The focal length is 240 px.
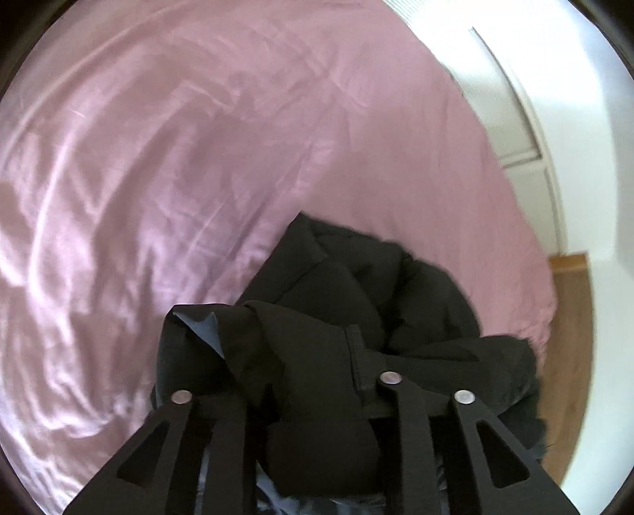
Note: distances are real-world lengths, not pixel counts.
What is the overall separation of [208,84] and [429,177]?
0.38m

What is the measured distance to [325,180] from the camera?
23.8cm

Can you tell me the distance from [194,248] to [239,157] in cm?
8.7

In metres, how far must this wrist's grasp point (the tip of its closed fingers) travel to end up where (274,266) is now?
0.08

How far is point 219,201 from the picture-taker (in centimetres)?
17.4

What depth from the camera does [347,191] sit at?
0.26 m

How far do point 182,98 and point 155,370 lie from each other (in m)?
0.23

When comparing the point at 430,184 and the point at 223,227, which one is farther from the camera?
the point at 430,184

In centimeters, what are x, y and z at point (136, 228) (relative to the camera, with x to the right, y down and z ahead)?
(-13.5, -3.0, 13.4)

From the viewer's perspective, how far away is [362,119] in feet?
0.93

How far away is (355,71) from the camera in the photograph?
0.943 ft

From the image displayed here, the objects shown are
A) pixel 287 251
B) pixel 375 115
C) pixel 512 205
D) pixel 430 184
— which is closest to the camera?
pixel 287 251

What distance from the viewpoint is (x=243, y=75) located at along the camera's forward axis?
0.18 metres

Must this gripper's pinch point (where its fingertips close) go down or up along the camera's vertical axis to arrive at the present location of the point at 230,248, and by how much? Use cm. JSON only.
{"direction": "up", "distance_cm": 5.1}

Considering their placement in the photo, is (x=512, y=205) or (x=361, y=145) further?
(x=512, y=205)

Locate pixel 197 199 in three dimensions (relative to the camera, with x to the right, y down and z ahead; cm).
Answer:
(-9.7, -5.5, 16.3)

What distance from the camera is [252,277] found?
0.19m

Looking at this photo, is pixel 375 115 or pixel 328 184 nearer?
pixel 328 184

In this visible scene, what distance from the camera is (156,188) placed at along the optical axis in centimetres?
14.2

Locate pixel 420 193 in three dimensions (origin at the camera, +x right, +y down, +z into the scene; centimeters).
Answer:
(16.0, -12.5, 35.7)

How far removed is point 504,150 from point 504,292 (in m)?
0.79

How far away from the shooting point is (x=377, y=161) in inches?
11.58

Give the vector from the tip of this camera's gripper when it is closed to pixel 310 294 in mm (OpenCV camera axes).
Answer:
(-9, -15, 58)

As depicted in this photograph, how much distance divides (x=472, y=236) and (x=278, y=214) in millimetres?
489

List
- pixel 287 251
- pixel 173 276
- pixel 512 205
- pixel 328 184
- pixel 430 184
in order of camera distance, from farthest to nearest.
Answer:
pixel 512 205 > pixel 430 184 > pixel 328 184 > pixel 287 251 > pixel 173 276

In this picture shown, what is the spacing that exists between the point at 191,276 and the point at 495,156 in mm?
1054

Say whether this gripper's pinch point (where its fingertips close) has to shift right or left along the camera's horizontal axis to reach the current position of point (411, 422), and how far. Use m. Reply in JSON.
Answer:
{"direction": "right", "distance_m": 0.026}
